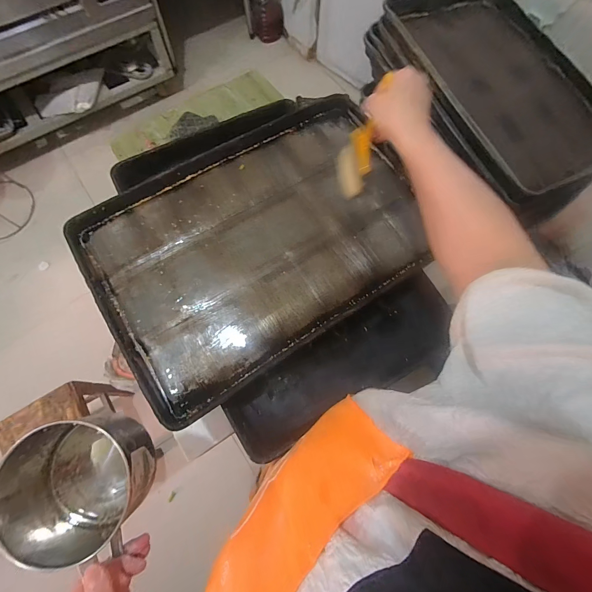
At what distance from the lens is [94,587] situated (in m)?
0.285

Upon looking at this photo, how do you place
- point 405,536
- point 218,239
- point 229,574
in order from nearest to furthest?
point 405,536 < point 229,574 < point 218,239

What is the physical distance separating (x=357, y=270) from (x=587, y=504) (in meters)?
0.394

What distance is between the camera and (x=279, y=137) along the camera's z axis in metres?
0.588

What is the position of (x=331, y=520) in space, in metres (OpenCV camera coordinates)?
(0.026, 0.167, 0.223)

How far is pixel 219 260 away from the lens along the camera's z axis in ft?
1.667

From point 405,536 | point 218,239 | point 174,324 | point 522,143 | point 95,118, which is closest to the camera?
point 405,536

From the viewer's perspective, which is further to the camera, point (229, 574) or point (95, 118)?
point (95, 118)

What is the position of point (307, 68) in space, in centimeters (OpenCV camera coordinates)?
(6.3, -122.9, 167.0)

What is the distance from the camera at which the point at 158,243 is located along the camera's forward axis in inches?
20.24

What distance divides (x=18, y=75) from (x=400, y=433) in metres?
1.951

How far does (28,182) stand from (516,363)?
204.0 centimetres

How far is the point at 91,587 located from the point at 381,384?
42.1cm

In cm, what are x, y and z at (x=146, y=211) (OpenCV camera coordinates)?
(-25.4, -14.5, 52.8)

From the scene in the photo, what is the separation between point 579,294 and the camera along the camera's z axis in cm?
26.7

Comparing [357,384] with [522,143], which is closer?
[357,384]

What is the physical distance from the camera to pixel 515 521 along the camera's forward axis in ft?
0.535

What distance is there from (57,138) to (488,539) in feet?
7.102

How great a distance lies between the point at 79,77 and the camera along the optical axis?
1410 millimetres

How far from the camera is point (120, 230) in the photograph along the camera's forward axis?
51.8cm

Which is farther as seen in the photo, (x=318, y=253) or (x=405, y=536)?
(x=318, y=253)

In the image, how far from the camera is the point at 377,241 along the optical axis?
0.530 meters

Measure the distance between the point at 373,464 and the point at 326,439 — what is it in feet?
0.219
